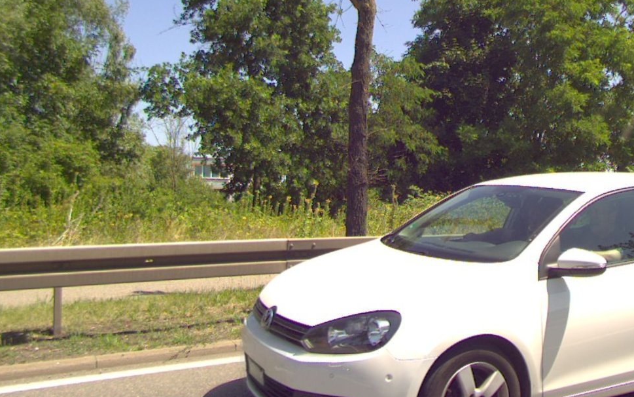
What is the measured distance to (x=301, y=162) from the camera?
22.8 meters

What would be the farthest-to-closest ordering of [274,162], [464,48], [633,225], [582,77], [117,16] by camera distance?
1. [117,16]
2. [464,48]
3. [582,77]
4. [274,162]
5. [633,225]

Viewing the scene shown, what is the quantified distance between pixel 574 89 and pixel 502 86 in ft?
15.7

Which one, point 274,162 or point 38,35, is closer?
point 274,162

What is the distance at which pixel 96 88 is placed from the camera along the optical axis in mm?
27838

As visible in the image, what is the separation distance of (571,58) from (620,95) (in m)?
2.94

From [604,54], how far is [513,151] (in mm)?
5679

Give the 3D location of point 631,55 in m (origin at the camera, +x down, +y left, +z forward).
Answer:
(-4.82, -11.08, 21.32)

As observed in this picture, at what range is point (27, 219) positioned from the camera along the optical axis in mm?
12946

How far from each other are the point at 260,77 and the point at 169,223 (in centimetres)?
808

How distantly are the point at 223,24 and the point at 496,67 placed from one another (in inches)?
423

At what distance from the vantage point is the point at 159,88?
61.4 ft

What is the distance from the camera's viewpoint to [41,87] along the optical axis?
21592mm

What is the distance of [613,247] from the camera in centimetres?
368

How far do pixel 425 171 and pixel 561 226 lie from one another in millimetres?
17982

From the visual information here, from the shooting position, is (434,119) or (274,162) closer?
(274,162)

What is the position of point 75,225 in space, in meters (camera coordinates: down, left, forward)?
(0.40, 3.84, 11.03)

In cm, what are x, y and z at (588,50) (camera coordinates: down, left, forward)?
(-530, -1014, 2285)

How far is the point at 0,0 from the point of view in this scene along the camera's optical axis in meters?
24.5

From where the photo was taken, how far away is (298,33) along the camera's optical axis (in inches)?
807

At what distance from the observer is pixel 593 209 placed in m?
5.02

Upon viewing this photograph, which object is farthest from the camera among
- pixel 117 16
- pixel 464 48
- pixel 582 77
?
pixel 117 16
